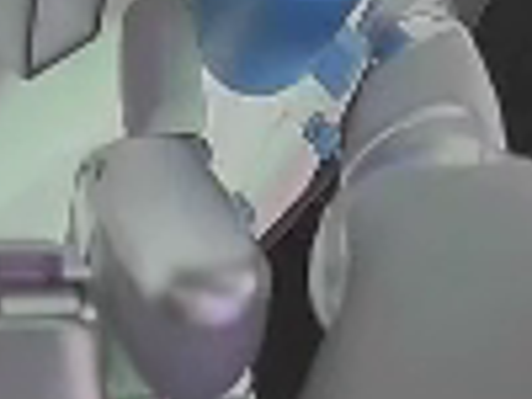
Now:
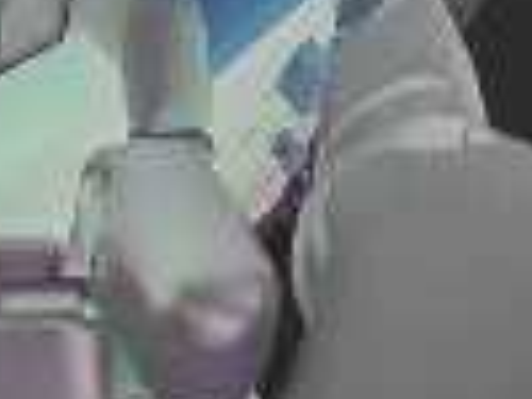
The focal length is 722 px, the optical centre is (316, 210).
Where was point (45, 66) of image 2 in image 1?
[81, 63]
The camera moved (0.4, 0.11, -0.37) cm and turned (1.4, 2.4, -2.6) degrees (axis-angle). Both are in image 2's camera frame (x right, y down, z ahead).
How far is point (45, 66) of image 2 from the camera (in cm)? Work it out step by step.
In image 1: (81, 63)
Lens distortion: too large to triangulate
Depth by eye ~ 15.9 cm
